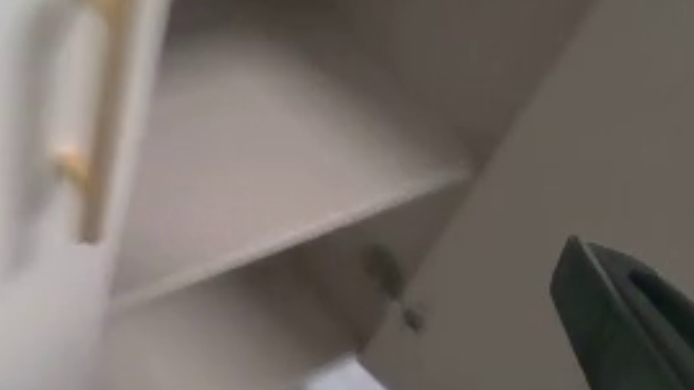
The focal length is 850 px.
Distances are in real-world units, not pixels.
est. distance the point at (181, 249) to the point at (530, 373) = 14 in
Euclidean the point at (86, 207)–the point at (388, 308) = 22 in
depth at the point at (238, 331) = 35 in
